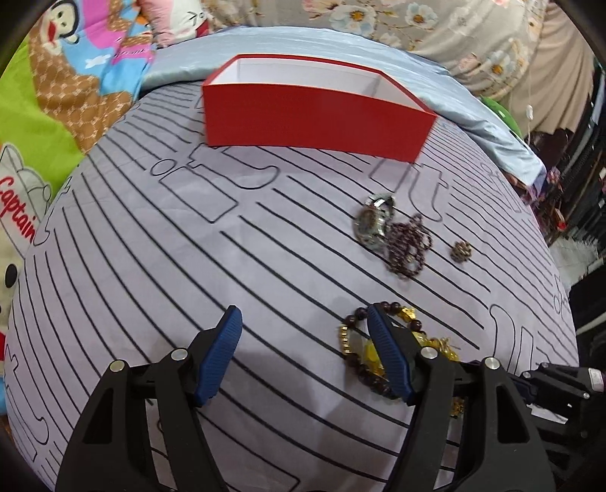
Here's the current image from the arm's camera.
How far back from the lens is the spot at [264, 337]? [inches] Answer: About 4.6 inches.
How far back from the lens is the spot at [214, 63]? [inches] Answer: About 11.9 inches.
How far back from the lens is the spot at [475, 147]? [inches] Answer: About 13.0 inches.
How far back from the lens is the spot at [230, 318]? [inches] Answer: About 3.9 inches.
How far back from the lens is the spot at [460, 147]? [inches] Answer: About 11.7 inches.
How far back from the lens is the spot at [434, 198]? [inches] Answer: About 8.0 inches.
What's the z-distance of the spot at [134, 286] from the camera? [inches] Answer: Estimated at 4.7 inches.
